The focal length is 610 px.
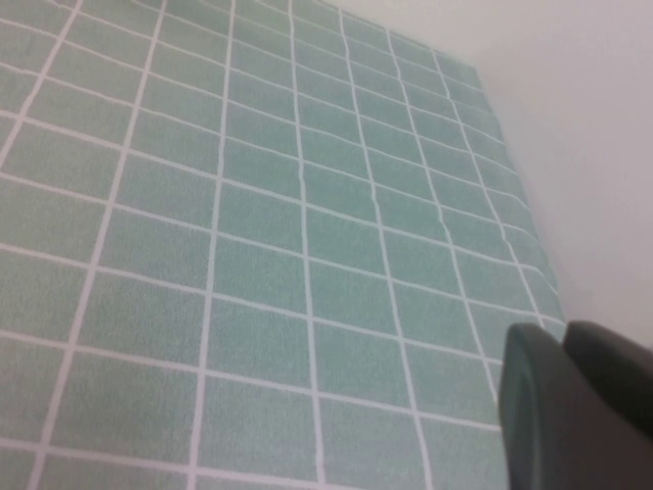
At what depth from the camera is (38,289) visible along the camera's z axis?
228 millimetres

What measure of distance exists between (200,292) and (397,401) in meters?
0.101

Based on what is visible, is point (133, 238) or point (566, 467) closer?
point (566, 467)

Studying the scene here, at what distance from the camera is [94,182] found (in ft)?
0.909

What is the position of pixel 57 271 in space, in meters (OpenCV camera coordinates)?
(-0.100, 0.007, 0.237)

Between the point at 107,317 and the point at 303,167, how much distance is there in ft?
0.561

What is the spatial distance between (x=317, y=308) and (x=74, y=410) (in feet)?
0.399

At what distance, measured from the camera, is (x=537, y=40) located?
0.556 m

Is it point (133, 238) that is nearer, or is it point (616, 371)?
point (616, 371)

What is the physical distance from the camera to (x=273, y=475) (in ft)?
0.736

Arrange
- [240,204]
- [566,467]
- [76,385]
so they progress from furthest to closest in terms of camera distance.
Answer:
1. [240,204]
2. [76,385]
3. [566,467]

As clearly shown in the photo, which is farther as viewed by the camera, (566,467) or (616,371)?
(616,371)

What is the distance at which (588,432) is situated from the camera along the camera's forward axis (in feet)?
0.253

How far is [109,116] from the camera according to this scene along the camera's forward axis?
0.314 metres

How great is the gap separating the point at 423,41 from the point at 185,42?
0.892 feet

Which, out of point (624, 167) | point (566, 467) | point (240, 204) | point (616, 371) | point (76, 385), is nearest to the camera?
point (566, 467)

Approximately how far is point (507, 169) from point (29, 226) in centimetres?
38.5

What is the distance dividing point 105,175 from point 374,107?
256 millimetres

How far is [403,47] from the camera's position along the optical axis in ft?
1.932

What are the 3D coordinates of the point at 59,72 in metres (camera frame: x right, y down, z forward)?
(-0.133, -0.092, 0.319)

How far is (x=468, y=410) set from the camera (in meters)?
0.295

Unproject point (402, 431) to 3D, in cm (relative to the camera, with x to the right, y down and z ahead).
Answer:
(3.7, 7.8, 26.8)

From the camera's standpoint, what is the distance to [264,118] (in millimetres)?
389
